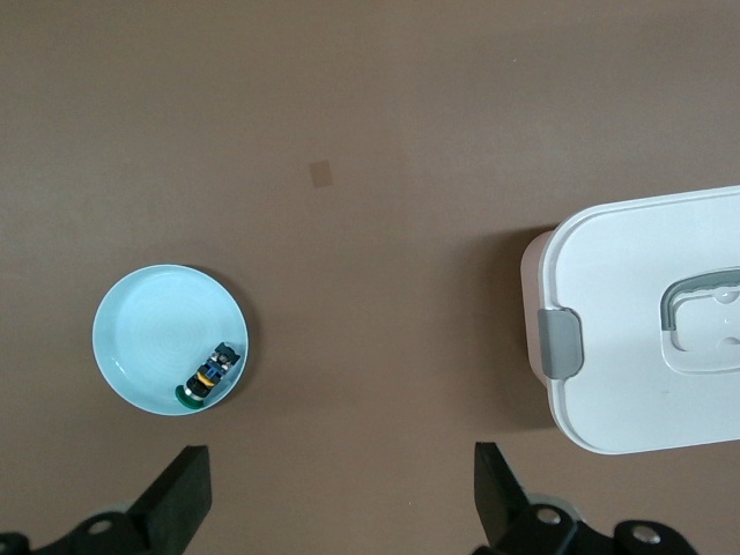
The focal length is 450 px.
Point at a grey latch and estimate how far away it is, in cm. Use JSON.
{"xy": [561, 343], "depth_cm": 40.1}
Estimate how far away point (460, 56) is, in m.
0.53
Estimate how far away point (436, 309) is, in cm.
55.5
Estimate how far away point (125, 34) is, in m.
0.52
